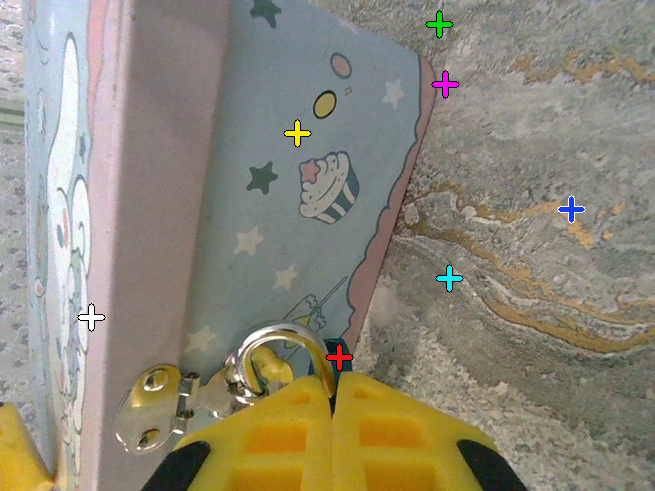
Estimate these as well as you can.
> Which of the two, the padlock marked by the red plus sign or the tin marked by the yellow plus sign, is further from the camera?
I think the padlock.
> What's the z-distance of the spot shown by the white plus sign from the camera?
6.8 centimeters.
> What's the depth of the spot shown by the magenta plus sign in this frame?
Its depth is about 10.0 centimeters.
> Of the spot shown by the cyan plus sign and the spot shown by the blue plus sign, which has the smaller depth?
That's the spot shown by the blue plus sign.
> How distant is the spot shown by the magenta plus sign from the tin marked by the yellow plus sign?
Best guess: 4.7 centimeters.
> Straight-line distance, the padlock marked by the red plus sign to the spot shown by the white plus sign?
5.5 centimeters or so.
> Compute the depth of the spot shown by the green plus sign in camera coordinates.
About 10.1 centimeters.
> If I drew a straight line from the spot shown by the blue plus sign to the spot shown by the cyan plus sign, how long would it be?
Approximately 3.2 centimeters.
